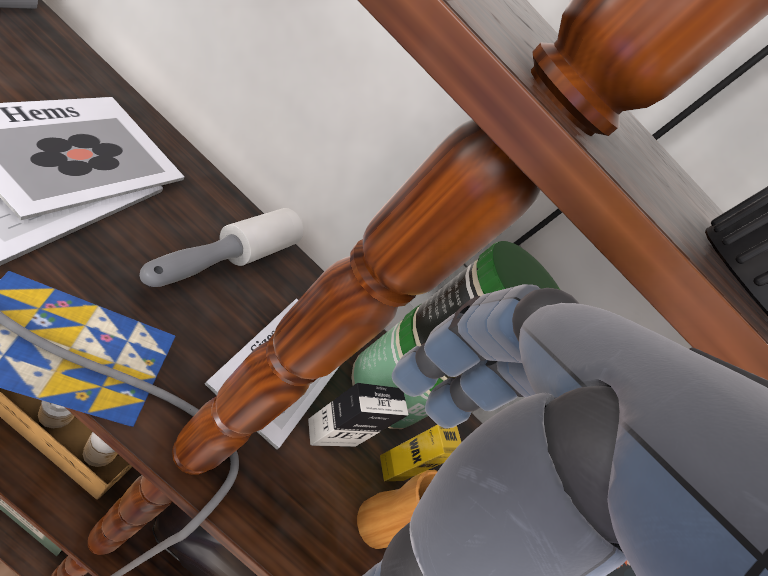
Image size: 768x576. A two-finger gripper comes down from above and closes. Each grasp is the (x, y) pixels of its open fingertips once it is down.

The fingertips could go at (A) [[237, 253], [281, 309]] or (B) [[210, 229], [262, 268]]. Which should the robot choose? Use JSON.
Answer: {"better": "B", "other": "finger_hits_object"}

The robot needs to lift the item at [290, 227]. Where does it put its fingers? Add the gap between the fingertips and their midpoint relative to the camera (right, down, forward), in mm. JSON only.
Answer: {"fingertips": [[215, 220], [257, 275]], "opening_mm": 88, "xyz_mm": [-182, -49, 540]}

